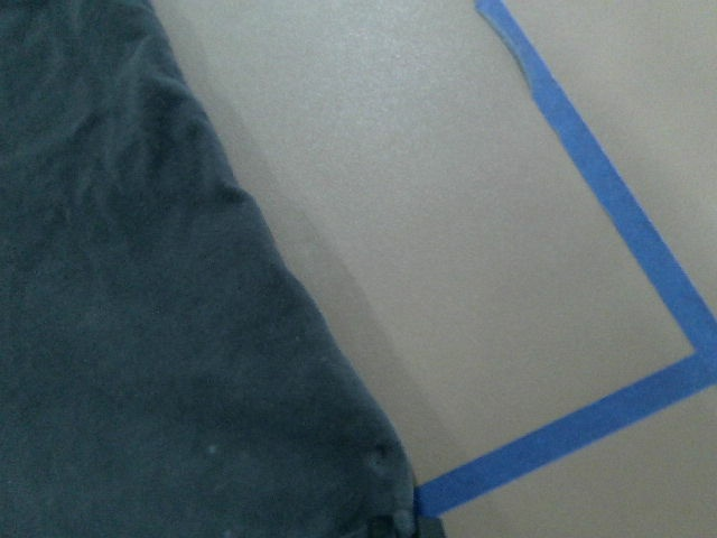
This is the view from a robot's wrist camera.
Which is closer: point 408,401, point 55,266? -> Point 408,401 is the nearer one.
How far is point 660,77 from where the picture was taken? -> Maybe 17.3 centimeters.
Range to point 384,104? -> Close to 19.0 centimeters.
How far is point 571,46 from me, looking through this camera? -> Somewhere near 18.1 centimeters.
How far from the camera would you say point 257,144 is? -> It's 19.5 centimeters away.
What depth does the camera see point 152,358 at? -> Point 152,358 sits about 18.1 centimeters away.
